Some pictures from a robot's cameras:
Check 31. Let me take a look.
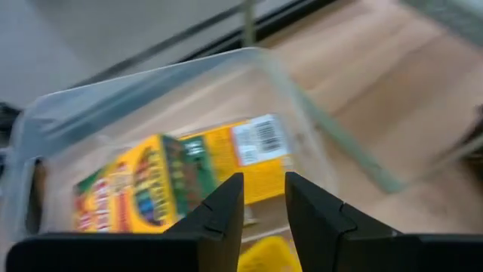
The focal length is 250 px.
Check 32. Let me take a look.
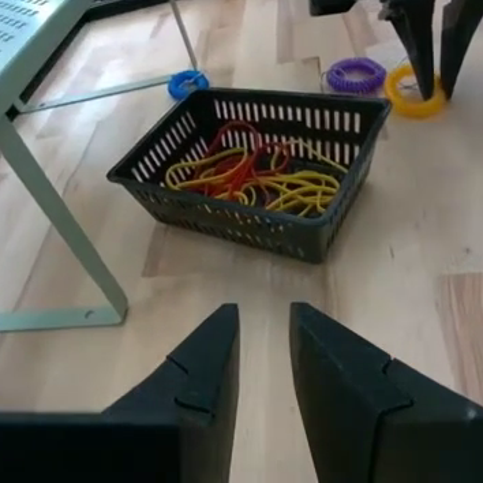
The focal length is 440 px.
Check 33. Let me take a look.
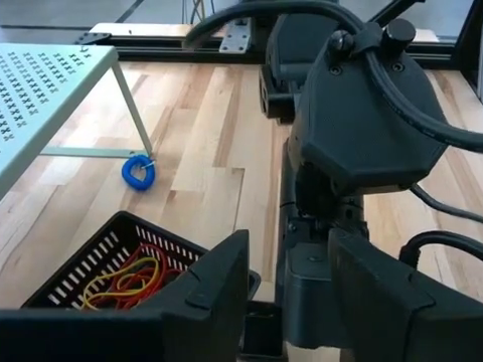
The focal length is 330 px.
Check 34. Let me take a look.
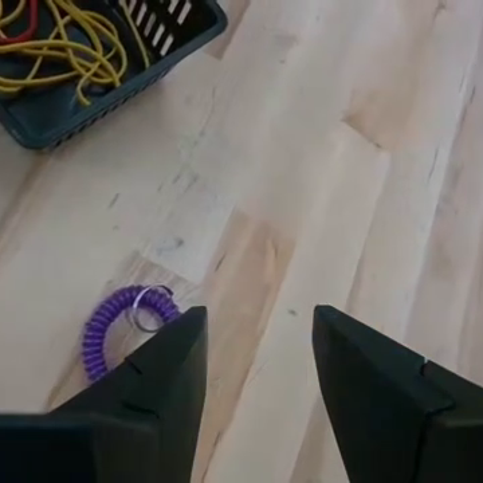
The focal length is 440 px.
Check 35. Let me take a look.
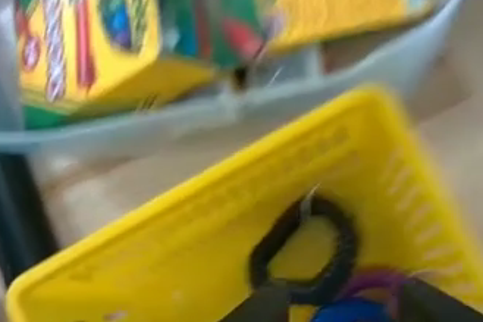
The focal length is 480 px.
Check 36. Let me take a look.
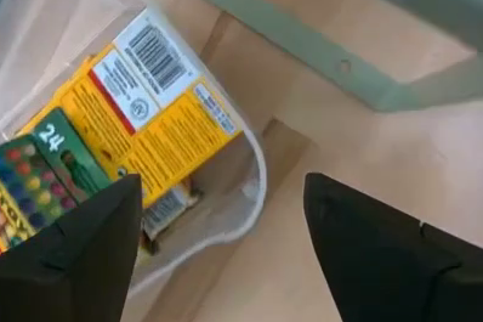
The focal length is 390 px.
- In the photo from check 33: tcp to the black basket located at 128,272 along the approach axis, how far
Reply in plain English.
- Roughly 16.8 cm.
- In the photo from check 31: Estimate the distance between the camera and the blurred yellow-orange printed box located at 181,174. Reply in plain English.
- The blurred yellow-orange printed box located at 181,174 sits about 17.7 cm away.
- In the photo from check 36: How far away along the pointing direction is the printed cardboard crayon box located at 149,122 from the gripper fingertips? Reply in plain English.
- Approx. 7.3 cm.
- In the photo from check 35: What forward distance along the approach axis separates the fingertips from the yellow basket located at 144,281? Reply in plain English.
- 9.4 cm forward.
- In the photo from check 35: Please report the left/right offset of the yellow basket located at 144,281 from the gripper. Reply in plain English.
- It comes to 8.2 cm to the left.
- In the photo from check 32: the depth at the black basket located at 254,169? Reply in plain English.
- The camera is 32.6 cm from the black basket located at 254,169.
